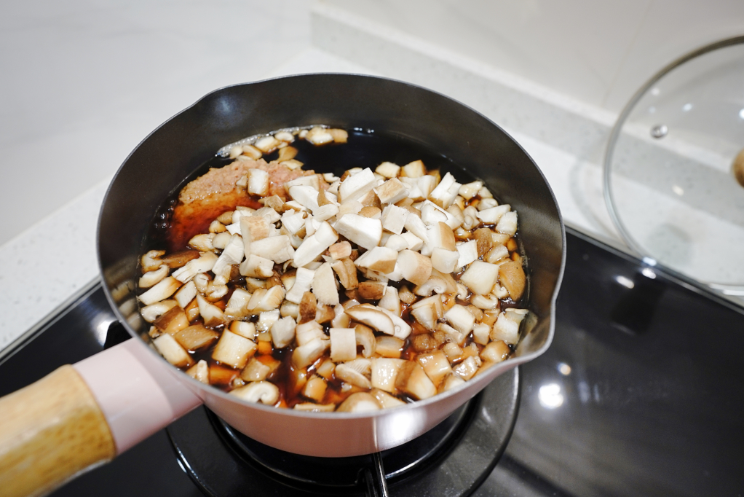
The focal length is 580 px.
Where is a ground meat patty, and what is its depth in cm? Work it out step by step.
Pixel: (223, 197)
Opposite edges: (170, 223), (311, 170)
Size in pixels = sqrt((311 - 170)^2 + (223 - 170)^2) = 151 px
True size ≈ 6.2 cm
Depth = focal length * true size / size in pixels = 580 * 6.2 / 151 = 23.8 cm
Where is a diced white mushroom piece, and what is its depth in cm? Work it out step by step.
Pixel: (372, 318)
Opposite edges: (348, 307), (394, 328)
Size in pixels = sqrt((394 - 348)^2 + (328 - 307)^2) = 51 px
True size ≈ 1.7 cm
Depth = focal length * true size / size in pixels = 580 * 1.7 / 51 = 19.3 cm
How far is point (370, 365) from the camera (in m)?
0.190
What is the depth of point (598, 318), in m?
0.255
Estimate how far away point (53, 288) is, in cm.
27.0
